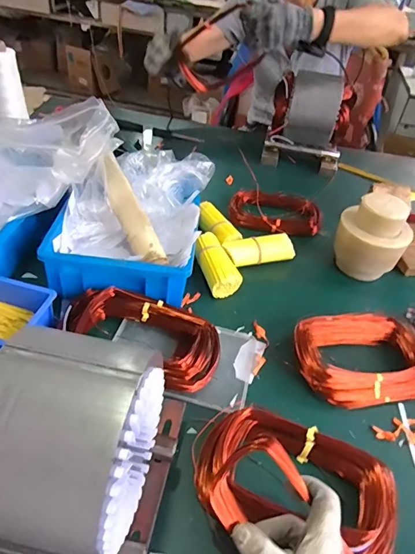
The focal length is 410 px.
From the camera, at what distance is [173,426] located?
434mm

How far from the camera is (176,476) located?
16.65 inches

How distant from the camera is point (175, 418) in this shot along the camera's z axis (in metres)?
0.439

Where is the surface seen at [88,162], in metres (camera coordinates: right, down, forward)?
(-0.180, -0.173, 0.618)

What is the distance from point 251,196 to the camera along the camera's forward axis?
2.706 feet

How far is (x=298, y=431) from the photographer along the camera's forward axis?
1.444 feet

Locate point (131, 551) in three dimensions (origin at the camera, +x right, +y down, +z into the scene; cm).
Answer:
(-6.1, 22.0, 32.7)

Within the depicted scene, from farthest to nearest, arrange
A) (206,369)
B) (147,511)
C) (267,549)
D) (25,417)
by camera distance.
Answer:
(206,369), (147,511), (267,549), (25,417)

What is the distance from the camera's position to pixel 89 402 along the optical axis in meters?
0.259

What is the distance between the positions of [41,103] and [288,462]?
3.596 ft

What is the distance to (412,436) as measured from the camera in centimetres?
48.4

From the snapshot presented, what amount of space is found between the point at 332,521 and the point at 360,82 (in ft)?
4.748

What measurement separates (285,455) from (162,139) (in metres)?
0.839

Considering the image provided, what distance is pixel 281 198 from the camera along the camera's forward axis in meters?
0.786

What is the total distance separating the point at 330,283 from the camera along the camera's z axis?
69.2cm

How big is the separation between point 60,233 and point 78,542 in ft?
1.379

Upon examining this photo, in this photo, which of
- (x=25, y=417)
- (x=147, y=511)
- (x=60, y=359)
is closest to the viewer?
(x=25, y=417)

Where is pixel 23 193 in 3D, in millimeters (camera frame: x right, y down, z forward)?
(-280, -127, 623)

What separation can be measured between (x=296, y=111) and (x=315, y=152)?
0.449 ft

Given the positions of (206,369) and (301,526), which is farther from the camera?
(206,369)

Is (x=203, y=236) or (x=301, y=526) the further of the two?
(x=203, y=236)

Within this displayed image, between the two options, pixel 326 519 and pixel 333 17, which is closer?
pixel 326 519

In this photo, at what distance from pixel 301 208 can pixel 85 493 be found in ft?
2.143
